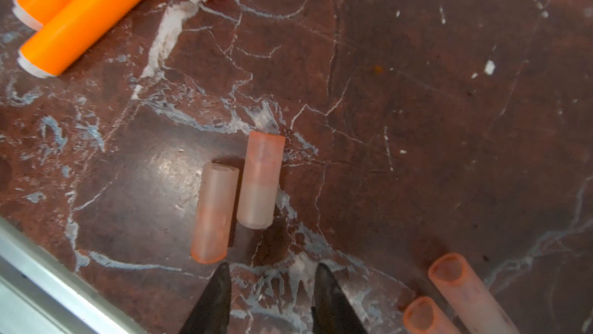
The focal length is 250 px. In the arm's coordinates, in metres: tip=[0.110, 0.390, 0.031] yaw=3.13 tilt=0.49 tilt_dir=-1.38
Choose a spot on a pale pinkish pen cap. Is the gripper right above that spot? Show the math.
Pale pinkish pen cap: pixel (219, 180)
Where the gripper would land: (270, 250)
Gap right in the picture: about -0.020 m
Gap up in the picture: about 0.032 m
Picture right, in the arm's axes = (cos(yaw), sin(yaw)) = (cos(3.13), sin(3.13)) = (-1.000, 0.012)
Picture up, in the arm's axes = (-sin(yaw), cos(yaw)) = (-0.012, -1.000)
Move = gap right * picture right + gap up * picture up = -0.020 * (-1.000, 0.012) + 0.032 * (-0.012, -1.000) = (0.020, -0.032) m
New position = tip + move = (0.110, 0.390) + (0.020, -0.032) = (0.130, 0.358) m
Distance to move = sqrt(0.020^2 + (-0.032)^2) = 0.038 m
Lined up (within 0.02 m)? 0.038 >= 0.02, so no
